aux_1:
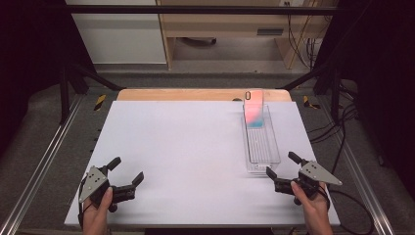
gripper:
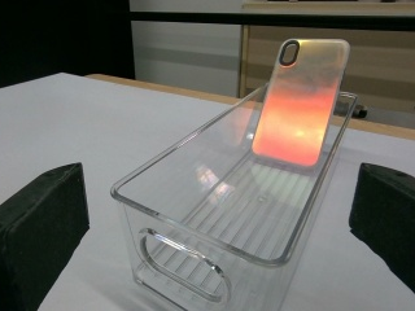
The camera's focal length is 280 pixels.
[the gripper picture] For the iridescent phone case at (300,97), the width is 0.071m.
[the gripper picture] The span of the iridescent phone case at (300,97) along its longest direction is 0.142m.
